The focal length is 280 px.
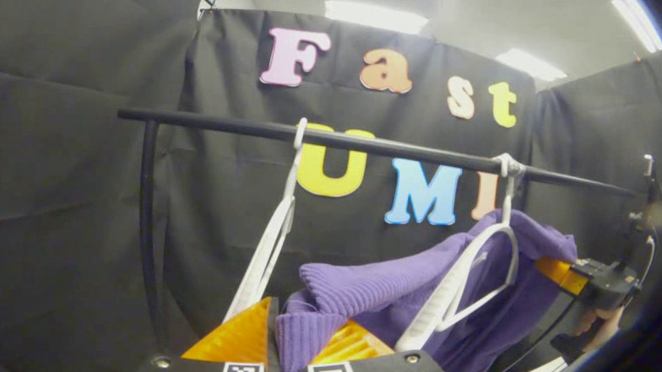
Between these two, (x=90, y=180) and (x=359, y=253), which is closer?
(x=90, y=180)

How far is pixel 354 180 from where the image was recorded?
47.87 inches

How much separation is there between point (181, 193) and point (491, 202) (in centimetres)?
150.1

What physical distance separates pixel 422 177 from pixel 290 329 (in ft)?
4.104

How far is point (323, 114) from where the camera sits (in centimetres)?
119.5

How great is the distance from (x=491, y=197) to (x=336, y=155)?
857 mm

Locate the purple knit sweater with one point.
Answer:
(388, 294)

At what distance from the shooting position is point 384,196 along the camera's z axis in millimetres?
1230

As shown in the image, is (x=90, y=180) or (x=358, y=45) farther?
(x=358, y=45)

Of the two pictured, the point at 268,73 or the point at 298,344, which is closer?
the point at 298,344

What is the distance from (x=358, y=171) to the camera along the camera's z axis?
121.8cm

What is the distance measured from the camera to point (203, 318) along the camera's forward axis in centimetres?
110.0

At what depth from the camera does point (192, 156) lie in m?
1.045

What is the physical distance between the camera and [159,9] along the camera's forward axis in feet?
2.541

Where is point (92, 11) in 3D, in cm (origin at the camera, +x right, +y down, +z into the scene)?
(-78.8, -67.6, 44.4)

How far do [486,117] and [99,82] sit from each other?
1826 mm

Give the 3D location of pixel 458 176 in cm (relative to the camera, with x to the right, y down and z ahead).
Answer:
(65.8, -3.6, 128.0)

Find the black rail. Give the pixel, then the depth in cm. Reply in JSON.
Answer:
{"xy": [380, 147], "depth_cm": 33.2}

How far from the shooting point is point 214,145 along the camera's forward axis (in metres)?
1.063

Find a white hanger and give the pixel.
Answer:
(469, 277)
